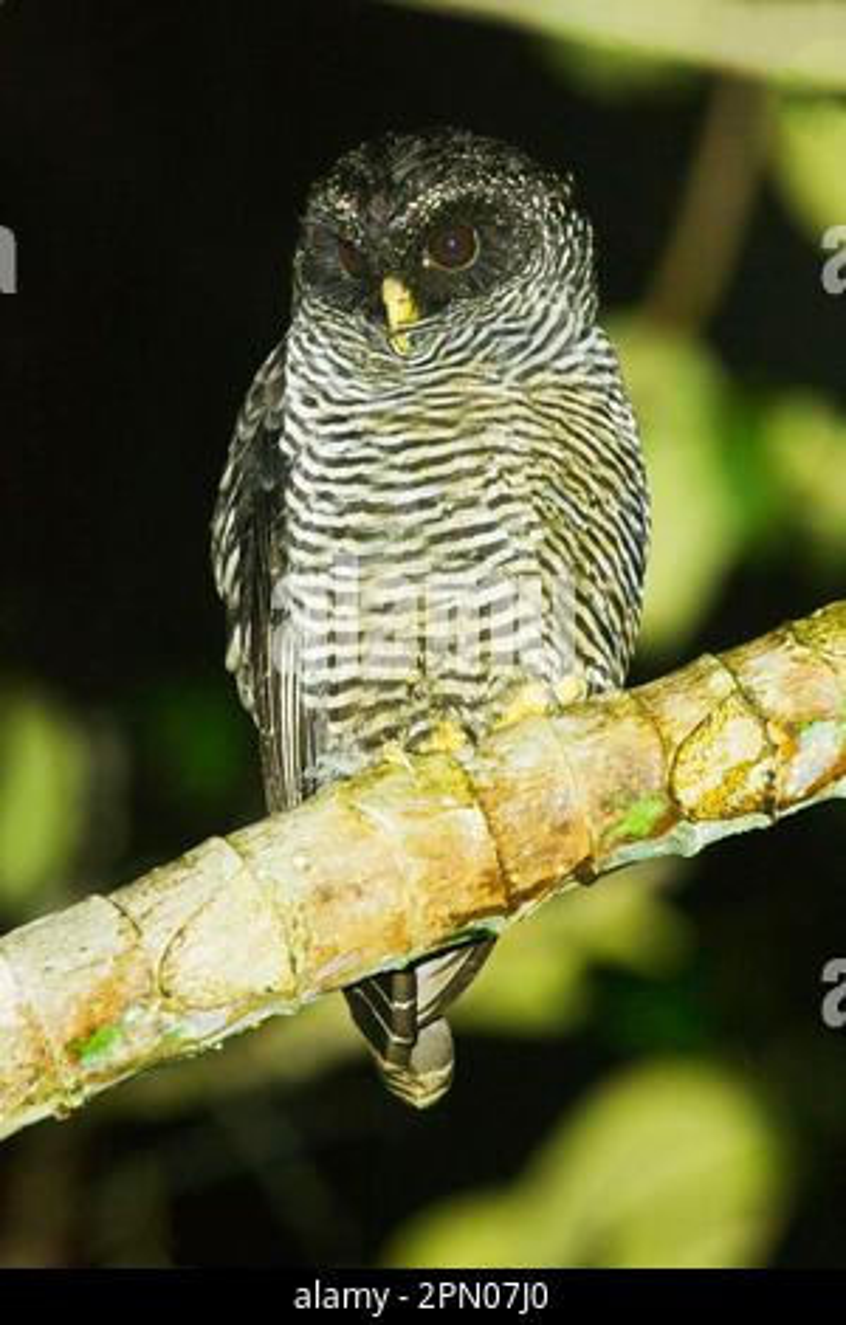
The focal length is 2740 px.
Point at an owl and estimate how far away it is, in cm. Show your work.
Position in the image: (432, 503)
Edge pixels: (390, 1086), (458, 131)
Size in the image = sqrt((458 - 390)^2 + (1086 - 131)^2) = 957 px
Real size ≈ 35.0 cm
Distance from the camera = focal length * real size / size in the image = 2740 * 35.0 / 957 = 100.2 cm
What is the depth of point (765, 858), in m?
1.190
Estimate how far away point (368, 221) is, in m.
1.001
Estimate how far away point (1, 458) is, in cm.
115.5
